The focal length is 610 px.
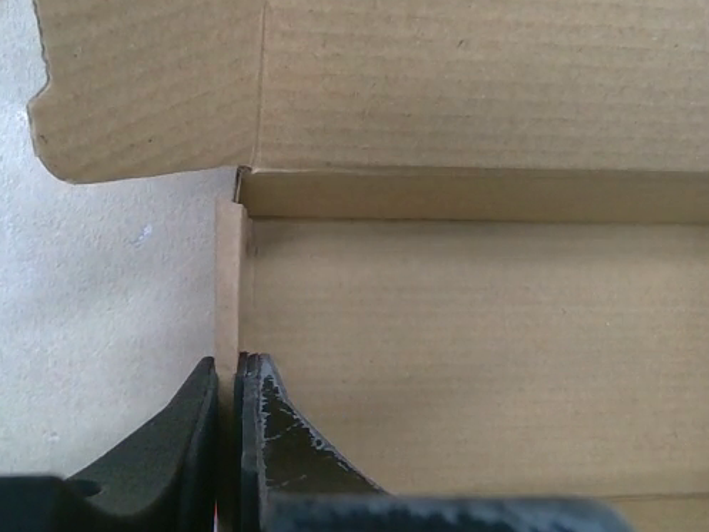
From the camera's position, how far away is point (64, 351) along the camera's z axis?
16.1 centimetres

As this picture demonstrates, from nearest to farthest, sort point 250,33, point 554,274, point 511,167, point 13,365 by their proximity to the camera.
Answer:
point 250,33 < point 511,167 < point 13,365 < point 554,274

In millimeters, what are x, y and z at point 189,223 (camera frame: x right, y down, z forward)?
(-48, -12, 172)

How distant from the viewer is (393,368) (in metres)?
0.180

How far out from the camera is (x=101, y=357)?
0.165 meters

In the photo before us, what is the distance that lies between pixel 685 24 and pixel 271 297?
0.112 m

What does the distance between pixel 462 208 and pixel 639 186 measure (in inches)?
1.57

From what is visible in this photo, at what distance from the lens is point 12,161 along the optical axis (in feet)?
0.508

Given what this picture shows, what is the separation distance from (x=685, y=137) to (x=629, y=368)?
86mm

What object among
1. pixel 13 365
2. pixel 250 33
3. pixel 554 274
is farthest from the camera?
pixel 554 274

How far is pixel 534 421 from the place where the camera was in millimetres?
191

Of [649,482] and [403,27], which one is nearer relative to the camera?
[403,27]

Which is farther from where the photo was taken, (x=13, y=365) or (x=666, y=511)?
(x=666, y=511)

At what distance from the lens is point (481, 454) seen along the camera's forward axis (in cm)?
18.8

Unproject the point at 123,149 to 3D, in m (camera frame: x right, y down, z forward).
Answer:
(-0.038, -0.019, 0.098)

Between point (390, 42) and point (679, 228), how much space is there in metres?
0.125

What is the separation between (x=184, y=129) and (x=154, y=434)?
0.169 feet

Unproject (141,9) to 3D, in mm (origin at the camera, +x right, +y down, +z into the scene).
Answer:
(-34, -40, 92)

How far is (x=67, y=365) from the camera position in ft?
0.530

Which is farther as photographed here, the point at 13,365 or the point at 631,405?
the point at 631,405

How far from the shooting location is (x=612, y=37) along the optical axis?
0.126 m

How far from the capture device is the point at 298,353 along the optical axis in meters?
0.174

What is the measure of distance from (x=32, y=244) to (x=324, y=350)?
86mm
